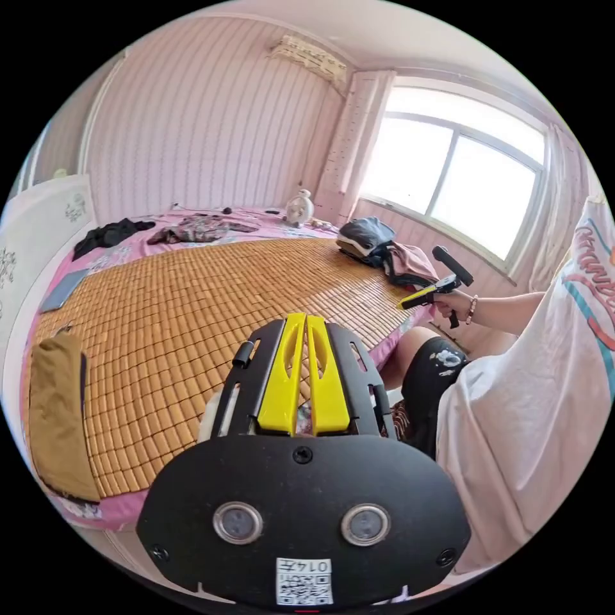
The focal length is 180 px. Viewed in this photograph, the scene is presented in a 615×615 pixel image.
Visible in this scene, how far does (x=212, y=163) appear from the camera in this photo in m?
1.101

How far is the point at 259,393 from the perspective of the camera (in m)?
0.070

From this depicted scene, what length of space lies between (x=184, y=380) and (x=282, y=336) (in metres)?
0.279

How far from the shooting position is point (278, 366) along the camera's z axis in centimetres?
8.3

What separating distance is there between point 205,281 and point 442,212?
1.964 metres

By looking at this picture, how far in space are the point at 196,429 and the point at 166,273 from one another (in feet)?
1.658

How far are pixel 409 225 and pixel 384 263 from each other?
946 mm

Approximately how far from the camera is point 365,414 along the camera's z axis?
2.46 inches

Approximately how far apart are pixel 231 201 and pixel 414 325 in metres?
1.818

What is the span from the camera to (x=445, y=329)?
149.1 centimetres

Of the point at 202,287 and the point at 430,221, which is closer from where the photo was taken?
the point at 202,287

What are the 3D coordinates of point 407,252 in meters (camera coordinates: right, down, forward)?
(0.504, -0.310, 0.809)

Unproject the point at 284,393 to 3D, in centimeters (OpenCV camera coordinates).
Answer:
(-1.0, 3.4, 7.1)

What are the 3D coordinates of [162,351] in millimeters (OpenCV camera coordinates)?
(-292, 75, 285)

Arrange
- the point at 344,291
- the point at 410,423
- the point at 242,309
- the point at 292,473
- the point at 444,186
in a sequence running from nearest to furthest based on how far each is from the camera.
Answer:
the point at 292,473
the point at 410,423
the point at 242,309
the point at 344,291
the point at 444,186

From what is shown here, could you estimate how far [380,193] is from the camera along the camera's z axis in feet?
5.296

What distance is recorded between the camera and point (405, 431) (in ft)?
0.951

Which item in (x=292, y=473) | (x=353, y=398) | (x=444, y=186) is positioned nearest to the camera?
(x=292, y=473)

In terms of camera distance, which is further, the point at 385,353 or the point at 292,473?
the point at 385,353

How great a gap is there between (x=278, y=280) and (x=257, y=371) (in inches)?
20.90

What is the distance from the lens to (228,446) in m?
0.046

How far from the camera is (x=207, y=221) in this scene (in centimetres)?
82.9

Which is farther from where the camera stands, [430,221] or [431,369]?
[430,221]
